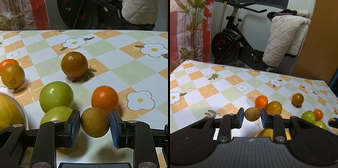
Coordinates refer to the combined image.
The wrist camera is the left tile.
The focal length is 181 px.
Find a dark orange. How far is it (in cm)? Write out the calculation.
Location: (74, 64)
Opposite edges: (65, 54), (83, 75)
Size in the image = √((83 - 65)² + (75 - 54)²) = 28 px
Real size ≈ 4.4 cm
Distance = focal length × real size / size in the image = 181 × 4.4 / 28 = 28.4 cm
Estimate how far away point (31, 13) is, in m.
1.085
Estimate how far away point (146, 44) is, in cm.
36.9
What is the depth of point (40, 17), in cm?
114.6
